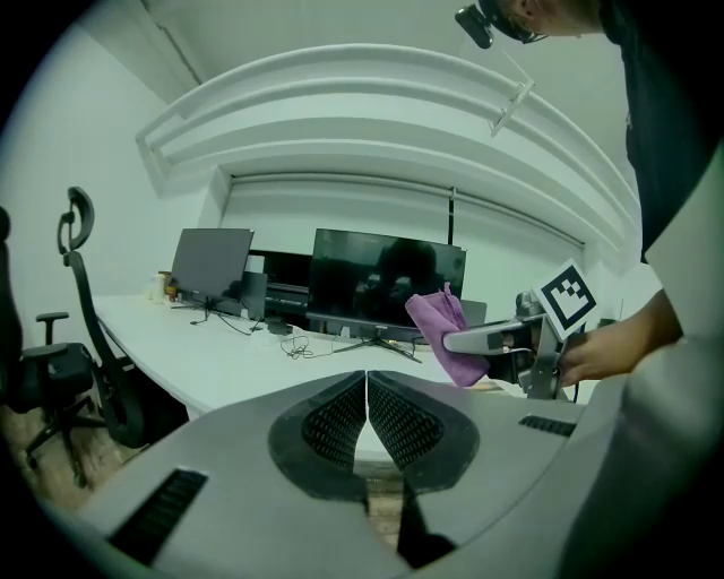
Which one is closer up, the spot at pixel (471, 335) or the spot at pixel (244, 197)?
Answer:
the spot at pixel (471, 335)
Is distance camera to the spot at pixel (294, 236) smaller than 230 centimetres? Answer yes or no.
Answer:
yes
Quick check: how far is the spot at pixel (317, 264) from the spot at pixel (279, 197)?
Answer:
approx. 82.2 centimetres
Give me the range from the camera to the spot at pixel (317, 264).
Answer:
approx. 64.1 centimetres
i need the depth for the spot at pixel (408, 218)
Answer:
approx. 105.9 centimetres
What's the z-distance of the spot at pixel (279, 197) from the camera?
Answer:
approx. 107.2 centimetres
